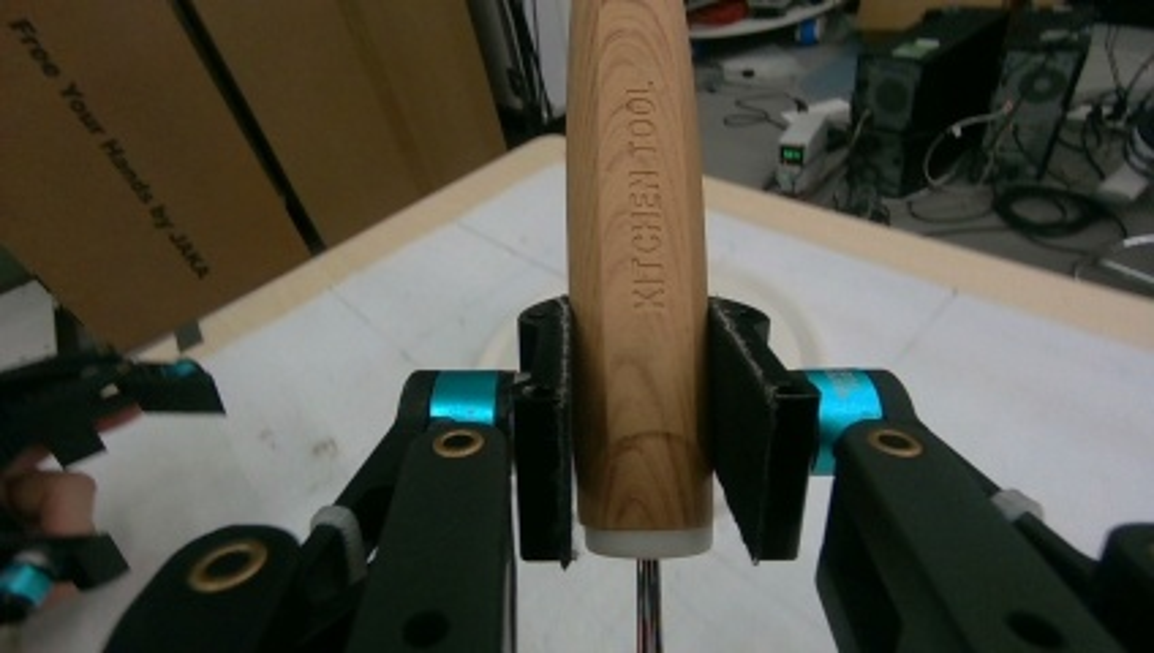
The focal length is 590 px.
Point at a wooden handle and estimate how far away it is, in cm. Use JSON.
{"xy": [635, 151], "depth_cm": 8.7}
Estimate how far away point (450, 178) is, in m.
2.171
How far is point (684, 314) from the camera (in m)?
0.083
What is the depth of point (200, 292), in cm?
182.9
